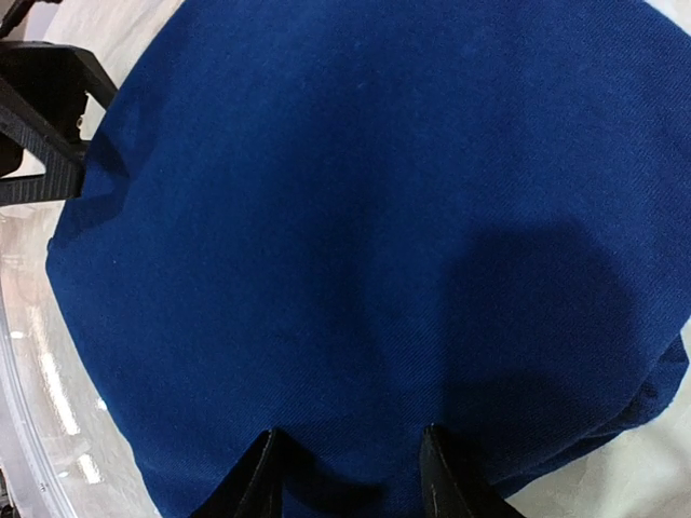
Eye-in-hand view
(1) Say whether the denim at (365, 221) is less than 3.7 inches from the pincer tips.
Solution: yes
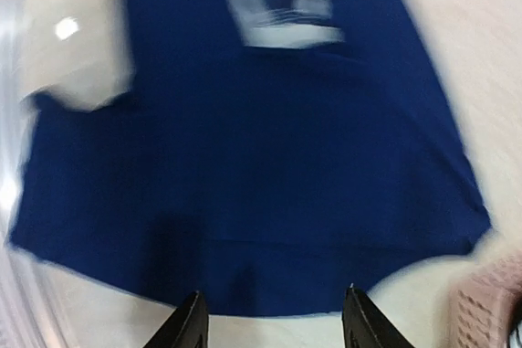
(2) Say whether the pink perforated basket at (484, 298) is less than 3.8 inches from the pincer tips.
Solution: no
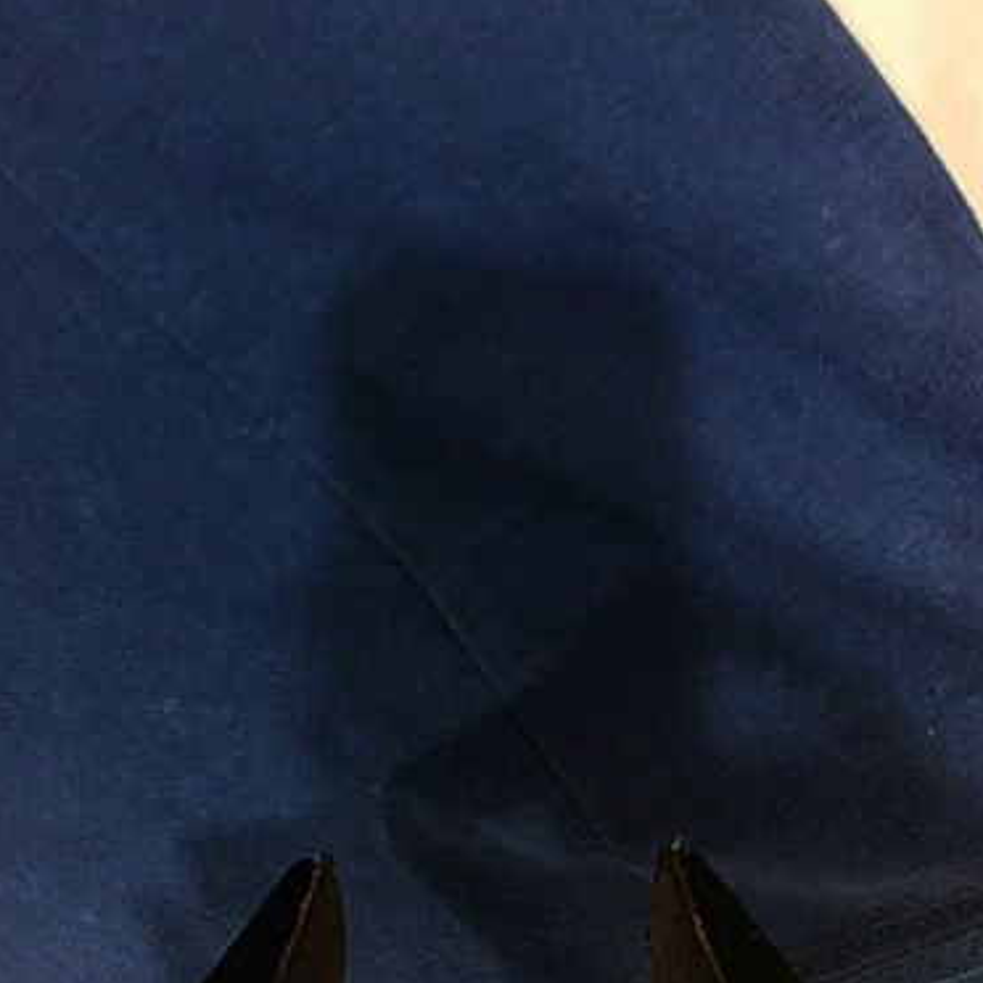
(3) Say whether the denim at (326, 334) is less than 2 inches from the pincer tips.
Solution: no
